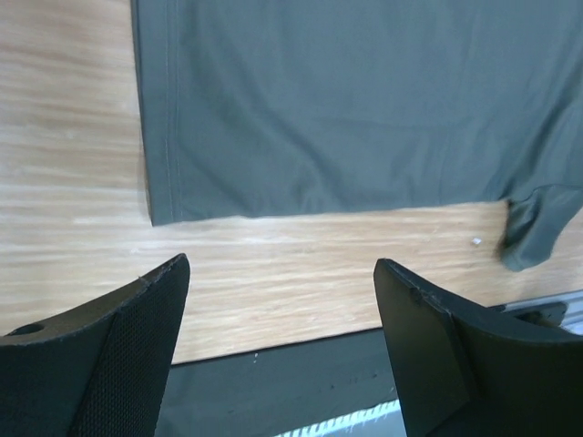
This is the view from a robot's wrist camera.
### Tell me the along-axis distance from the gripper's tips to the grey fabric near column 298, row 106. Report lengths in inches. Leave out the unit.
6

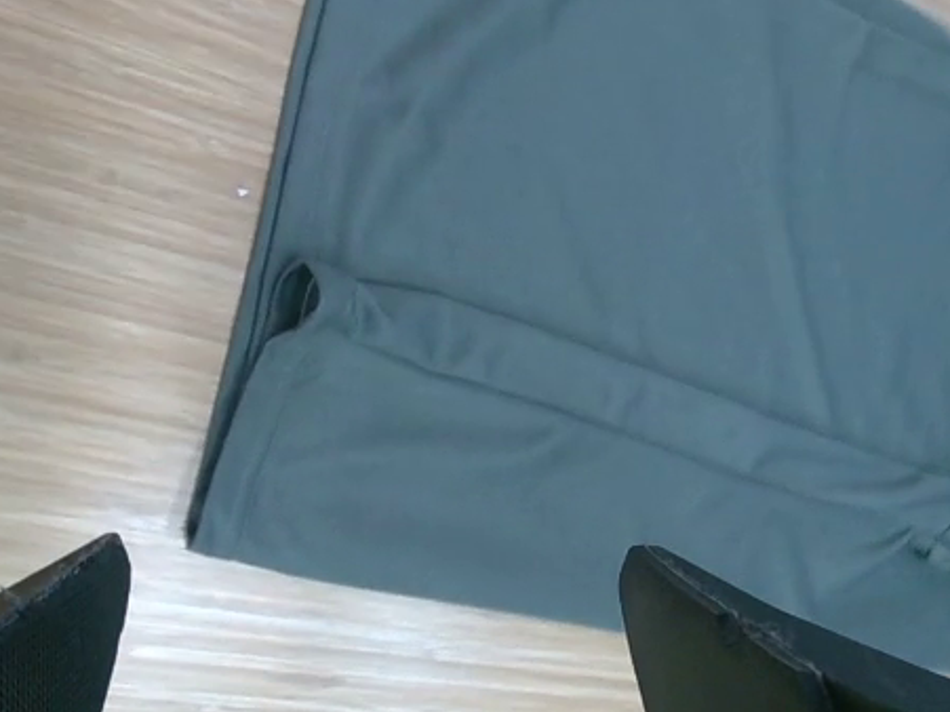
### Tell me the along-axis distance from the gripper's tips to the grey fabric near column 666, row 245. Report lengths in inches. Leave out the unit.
9

